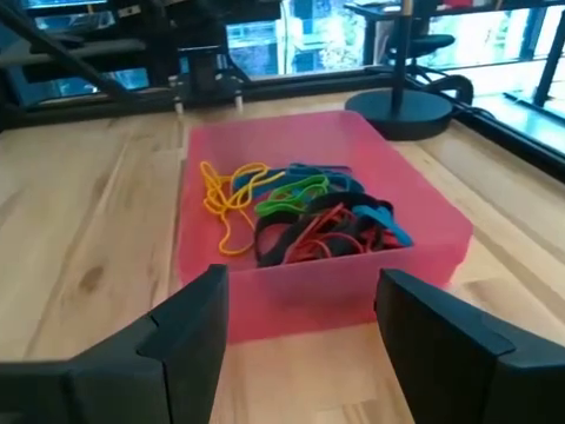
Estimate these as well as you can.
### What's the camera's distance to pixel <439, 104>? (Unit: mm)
~562 mm

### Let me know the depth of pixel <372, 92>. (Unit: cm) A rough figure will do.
~62 cm

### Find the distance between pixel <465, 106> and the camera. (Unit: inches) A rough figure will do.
~22 in

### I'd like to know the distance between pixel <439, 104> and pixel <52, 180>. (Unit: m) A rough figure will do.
~0.53 m

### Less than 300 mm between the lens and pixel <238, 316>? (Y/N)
Y

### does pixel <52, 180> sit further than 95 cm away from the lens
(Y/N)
N

